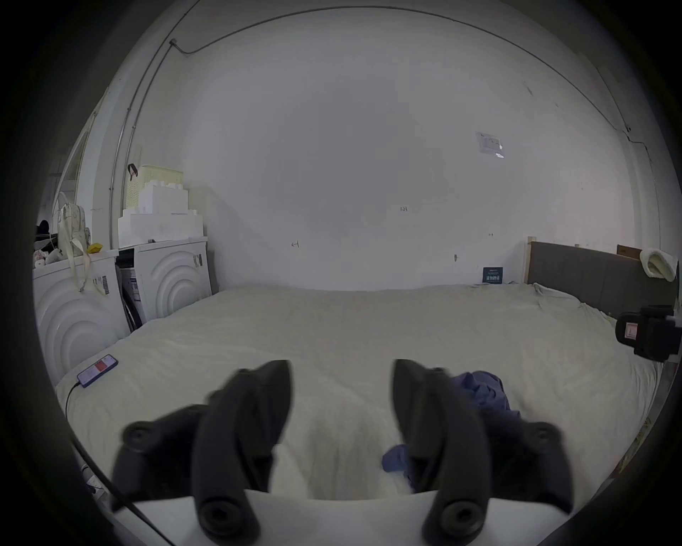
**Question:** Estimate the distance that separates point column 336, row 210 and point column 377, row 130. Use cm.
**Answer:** 57.4

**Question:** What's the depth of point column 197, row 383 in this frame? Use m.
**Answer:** 0.340

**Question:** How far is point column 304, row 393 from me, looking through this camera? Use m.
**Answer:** 0.361

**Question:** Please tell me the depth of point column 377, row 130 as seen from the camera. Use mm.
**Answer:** 1013

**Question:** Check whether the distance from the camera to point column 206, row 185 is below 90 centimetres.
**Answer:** no

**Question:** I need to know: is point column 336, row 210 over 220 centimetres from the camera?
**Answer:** no

